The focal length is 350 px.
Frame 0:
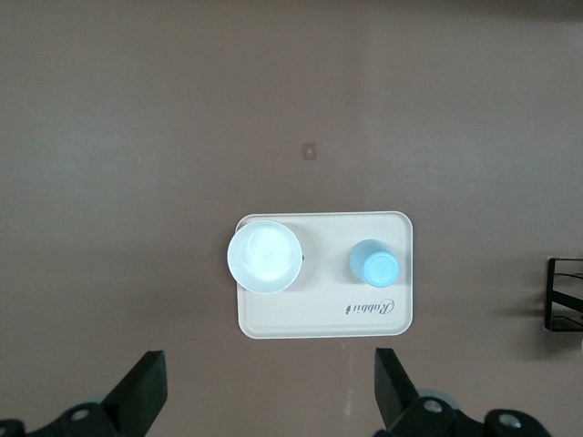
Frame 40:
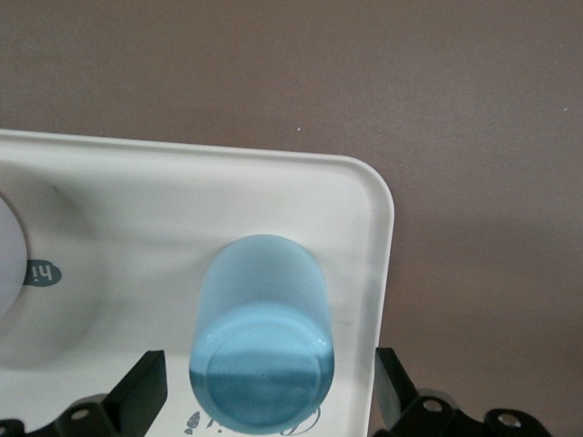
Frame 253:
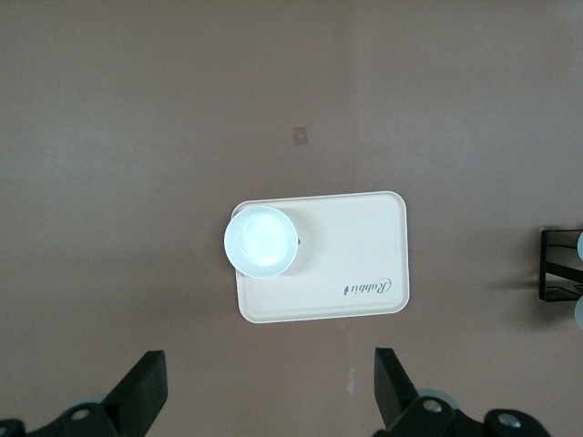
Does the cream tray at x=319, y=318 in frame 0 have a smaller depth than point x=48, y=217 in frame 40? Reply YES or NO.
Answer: NO
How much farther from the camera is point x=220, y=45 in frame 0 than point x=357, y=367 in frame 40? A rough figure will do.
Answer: 0.37 m
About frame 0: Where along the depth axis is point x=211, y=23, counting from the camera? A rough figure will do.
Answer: approx. 0.59 m
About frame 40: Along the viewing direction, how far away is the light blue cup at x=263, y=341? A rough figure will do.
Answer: approx. 0.12 m
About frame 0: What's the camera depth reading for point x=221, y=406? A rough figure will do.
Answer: approx. 0.63 m
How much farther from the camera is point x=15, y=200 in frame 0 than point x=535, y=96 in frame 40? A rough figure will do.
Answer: 0.40 m
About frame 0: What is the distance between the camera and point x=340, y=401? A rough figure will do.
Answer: approx. 0.63 m
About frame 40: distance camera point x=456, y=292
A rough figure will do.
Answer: approx. 0.23 m
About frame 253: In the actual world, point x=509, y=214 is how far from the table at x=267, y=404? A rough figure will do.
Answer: approx. 0.56 m
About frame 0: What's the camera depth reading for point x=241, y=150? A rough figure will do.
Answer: approx. 0.60 m
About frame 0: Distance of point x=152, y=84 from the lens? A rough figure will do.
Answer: approx. 0.60 m
